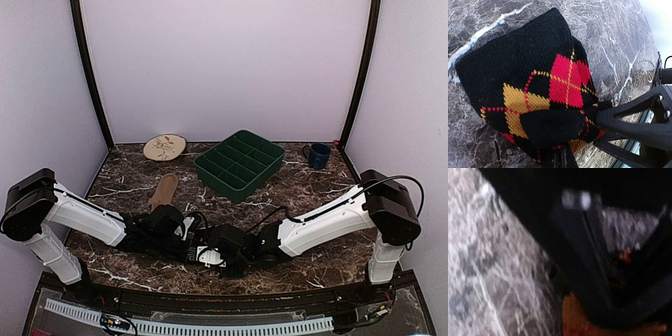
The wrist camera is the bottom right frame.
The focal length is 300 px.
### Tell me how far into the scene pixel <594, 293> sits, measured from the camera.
7.6 cm.

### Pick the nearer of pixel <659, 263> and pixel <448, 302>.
Pixel <659, 263>.

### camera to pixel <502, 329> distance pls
9.9 cm.

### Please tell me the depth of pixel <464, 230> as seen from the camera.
9.5 cm.

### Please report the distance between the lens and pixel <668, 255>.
6.7 cm.

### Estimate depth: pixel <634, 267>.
8.0 cm.

